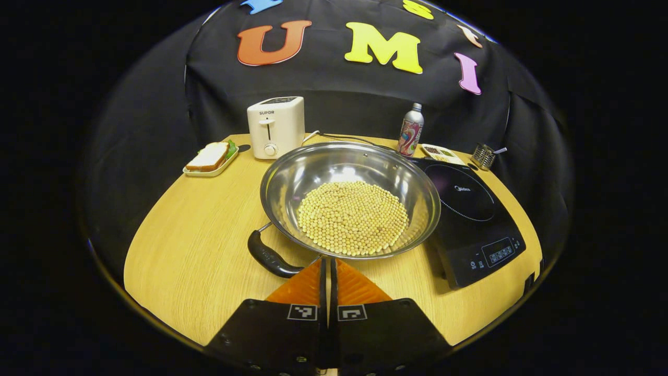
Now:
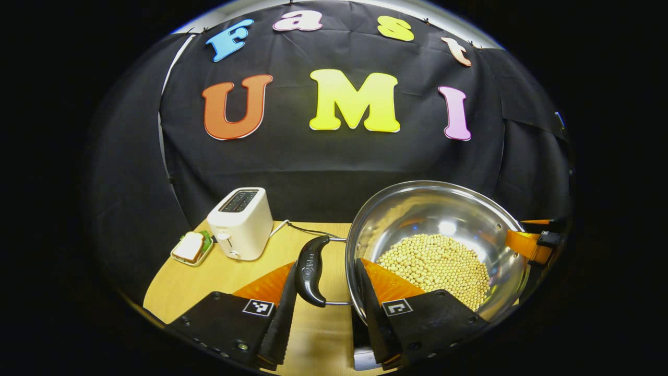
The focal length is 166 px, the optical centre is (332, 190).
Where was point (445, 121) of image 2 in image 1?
[459, 76]
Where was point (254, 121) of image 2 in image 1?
[291, 51]
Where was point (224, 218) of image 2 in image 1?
[269, 106]
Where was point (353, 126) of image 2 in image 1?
[383, 63]
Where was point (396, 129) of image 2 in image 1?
[420, 72]
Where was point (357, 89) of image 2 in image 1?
[386, 39]
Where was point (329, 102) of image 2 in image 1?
[362, 43]
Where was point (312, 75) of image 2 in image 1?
[347, 24]
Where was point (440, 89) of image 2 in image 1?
[456, 54]
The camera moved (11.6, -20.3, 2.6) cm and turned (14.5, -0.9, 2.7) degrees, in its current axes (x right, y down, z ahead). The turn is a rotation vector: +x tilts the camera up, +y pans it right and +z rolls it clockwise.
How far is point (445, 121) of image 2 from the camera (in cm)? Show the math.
In image 1: (459, 76)
Lens distortion: too large to triangulate
Depth by eye ≈ 54.8 cm
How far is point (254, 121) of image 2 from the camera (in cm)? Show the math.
In image 1: (291, 51)
Lens distortion: too large to triangulate
Depth by eye ≈ 53.9 cm
